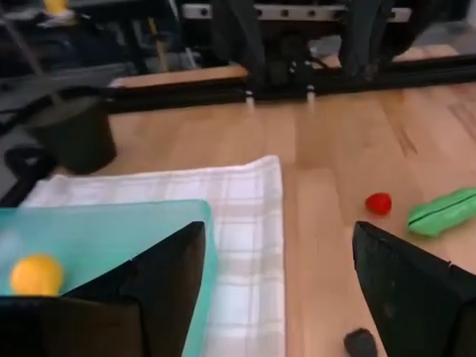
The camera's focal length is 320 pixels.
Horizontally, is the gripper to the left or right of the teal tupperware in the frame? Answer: right
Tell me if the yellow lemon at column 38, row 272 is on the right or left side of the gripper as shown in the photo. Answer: left
